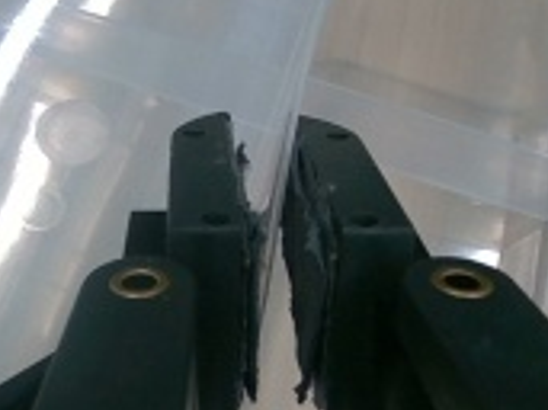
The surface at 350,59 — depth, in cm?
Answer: 33.7
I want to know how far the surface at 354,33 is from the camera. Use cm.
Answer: 34.2
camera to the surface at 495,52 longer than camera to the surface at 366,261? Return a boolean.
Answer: True
